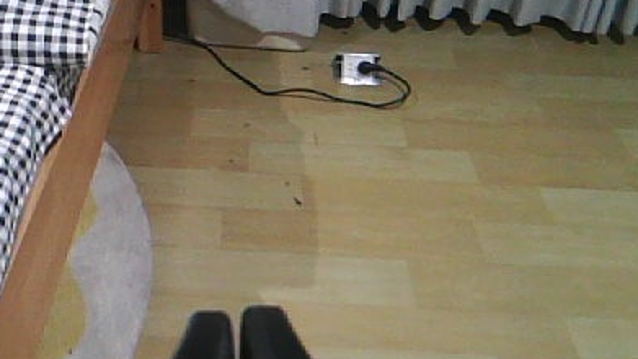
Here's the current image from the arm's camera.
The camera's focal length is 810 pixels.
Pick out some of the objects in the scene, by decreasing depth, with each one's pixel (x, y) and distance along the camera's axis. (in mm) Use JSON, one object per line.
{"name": "white power strip", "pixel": [346, 67], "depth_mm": 2133}
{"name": "black power cord", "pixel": [367, 67], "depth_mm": 2117}

